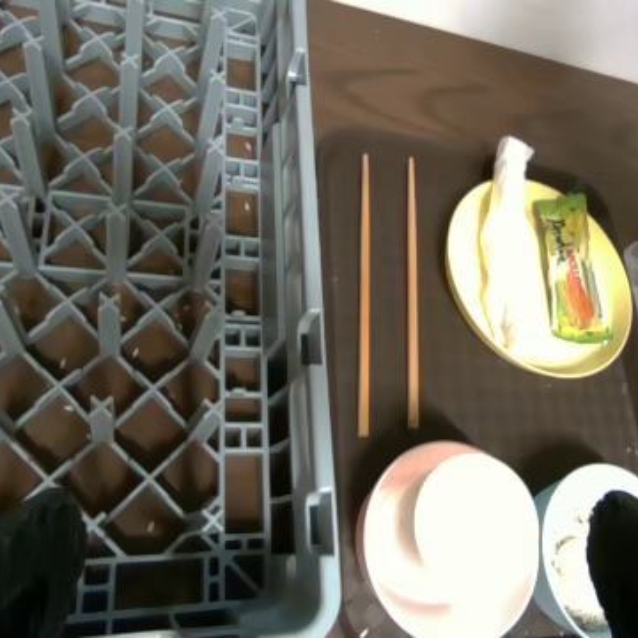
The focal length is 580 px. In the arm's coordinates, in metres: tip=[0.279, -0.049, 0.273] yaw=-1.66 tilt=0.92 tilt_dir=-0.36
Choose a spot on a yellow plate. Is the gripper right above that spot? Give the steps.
Yellow plate: pixel (555, 357)
Where the gripper would land: (167, 555)
Offset right in the picture ≈ 0.296 m
Offset up in the picture ≈ 0.158 m
Picture right, in the arm's axes = (cos(yaw), sin(yaw)) = (cos(-1.66), sin(-1.66)) = (-0.089, -0.996)
Picture up, in the arm's axes = (-sin(yaw), cos(yaw)) = (0.996, -0.089)
Move = offset right · picture right + offset up · picture up = 0.296 · (-0.089, -0.996) + 0.158 · (0.996, -0.089) = (0.131, -0.309) m
Goal = tip + move = (0.279, -0.049) + (0.131, -0.309) = (0.410, -0.358) m
Distance to move = √(0.131² + (-0.309)²) = 0.336 m
Lined up (within 0.02 m)? 0.336 ≥ 0.02, so no
